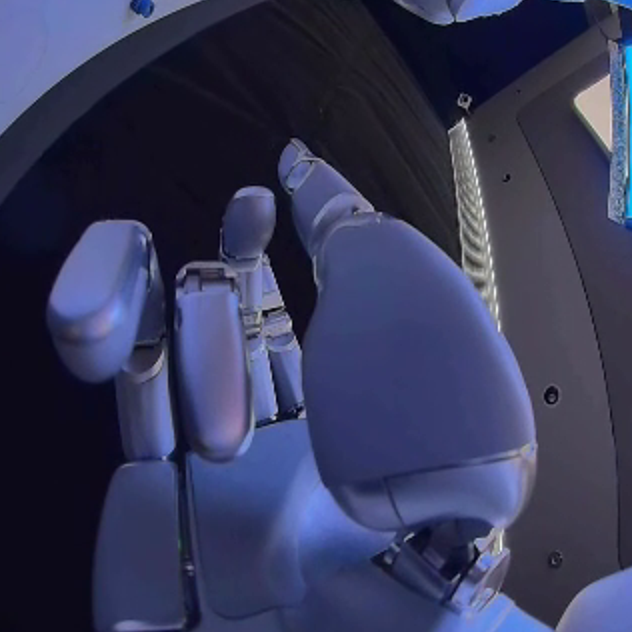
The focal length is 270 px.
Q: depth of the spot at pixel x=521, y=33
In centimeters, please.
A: 152.4
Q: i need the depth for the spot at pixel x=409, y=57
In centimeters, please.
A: 215.3
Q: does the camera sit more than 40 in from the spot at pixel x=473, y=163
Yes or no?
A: Yes
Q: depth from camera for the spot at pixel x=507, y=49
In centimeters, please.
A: 169.7
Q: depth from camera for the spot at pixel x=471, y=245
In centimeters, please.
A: 180.1
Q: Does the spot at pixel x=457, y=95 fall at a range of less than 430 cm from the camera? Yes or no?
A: Yes
